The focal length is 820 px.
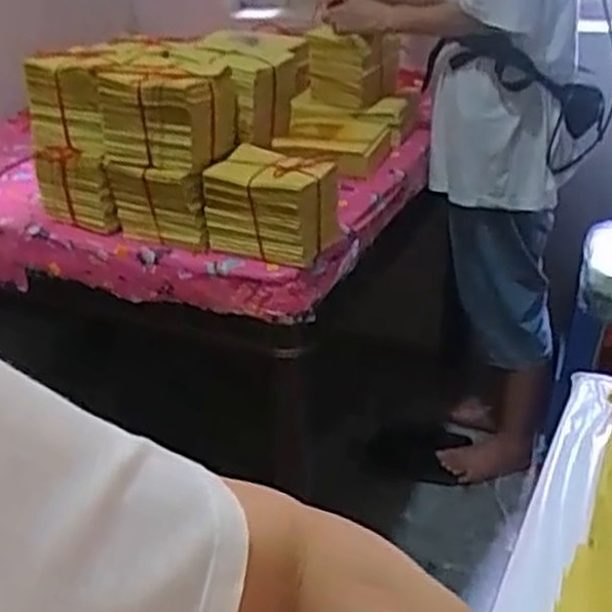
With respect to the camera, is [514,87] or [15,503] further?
[514,87]

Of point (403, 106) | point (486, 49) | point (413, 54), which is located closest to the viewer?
point (486, 49)

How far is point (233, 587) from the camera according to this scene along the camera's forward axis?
28.9 centimetres

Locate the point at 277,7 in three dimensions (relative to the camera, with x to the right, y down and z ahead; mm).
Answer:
(-73, -764, 2113)

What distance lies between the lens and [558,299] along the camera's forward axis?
1.792 meters

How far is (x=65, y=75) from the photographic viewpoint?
1.245 m

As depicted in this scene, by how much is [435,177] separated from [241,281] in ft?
1.897

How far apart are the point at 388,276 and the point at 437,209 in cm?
33.1

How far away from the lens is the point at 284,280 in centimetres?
121.6

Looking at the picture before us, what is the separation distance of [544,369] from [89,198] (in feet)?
3.666

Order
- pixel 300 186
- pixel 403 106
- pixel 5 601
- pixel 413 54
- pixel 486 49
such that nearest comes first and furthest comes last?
pixel 5 601 → pixel 300 186 → pixel 486 49 → pixel 403 106 → pixel 413 54

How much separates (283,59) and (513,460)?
117.3 cm

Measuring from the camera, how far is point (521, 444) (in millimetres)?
2012

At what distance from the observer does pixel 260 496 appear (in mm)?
365

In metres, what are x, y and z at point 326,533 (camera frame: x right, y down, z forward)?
(0.009, 0.100, 0.360)

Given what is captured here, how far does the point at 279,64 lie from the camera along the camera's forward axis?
4.186 ft

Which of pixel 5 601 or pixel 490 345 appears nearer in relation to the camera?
pixel 5 601

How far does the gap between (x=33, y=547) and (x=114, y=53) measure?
3.916 ft

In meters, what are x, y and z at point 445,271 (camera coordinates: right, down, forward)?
(0.312, -0.077, 1.852)

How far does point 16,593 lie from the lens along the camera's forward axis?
21.5 cm

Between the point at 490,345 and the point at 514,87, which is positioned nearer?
the point at 514,87

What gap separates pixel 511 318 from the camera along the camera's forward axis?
1848 mm

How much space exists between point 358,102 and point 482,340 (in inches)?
26.00
